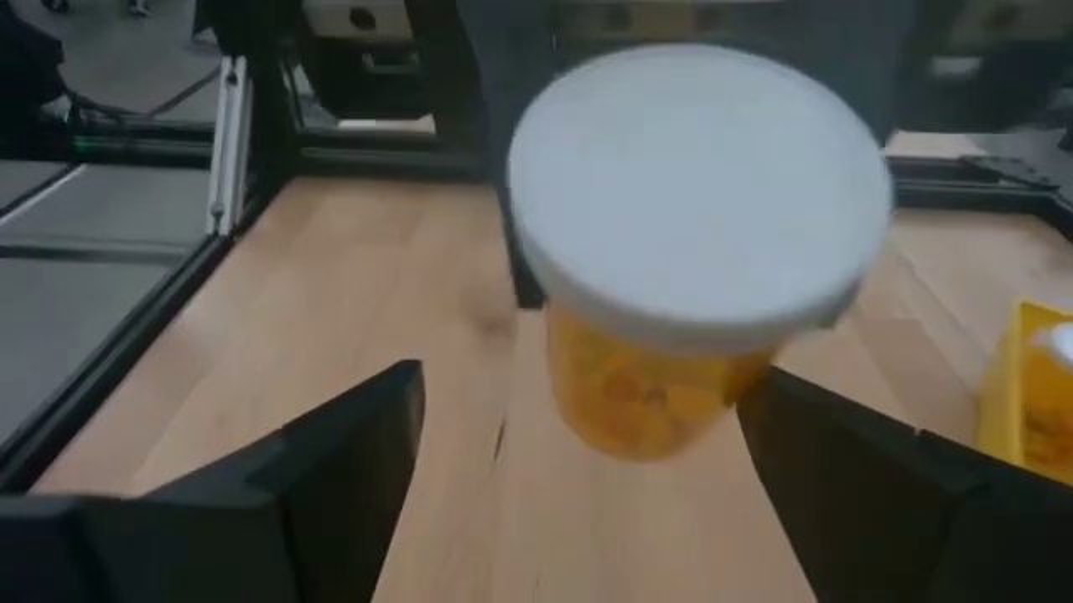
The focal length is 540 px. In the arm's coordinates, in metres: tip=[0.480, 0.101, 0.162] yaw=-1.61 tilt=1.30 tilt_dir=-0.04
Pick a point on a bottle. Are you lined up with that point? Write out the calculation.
Bottle: at (696, 267)
Where the gripper would land if it went straight down: (585, 389)
Gap right in the picture ~ 0.006 m
Gap up in the picture ~ -0.030 m, ignoring height (the point only appears above the landing spot because of the viewpoint)
Picture right, in the arm's axes = (cos(yaw), sin(yaw)) = (cos(-1.61), sin(-1.61)) = (-0.039, -0.999)
Picture up, in the arm's axes = (-sin(yaw), cos(yaw)) = (0.999, -0.039)
Move = gap right * picture right + gap up * picture up = 0.006 * (-0.039, -0.999) + (-0.030) * (0.999, -0.039) = (-0.030, -0.005) m
Goal = tip + move = (0.480, 0.101) + (-0.030, -0.005) = (0.450, 0.096) m
Length of the move = sqrt((-0.030)**2 + (-0.005)**2) = 0.030 m
Lined up (within 0.02 m)? 0.030 >= 0.02, so no
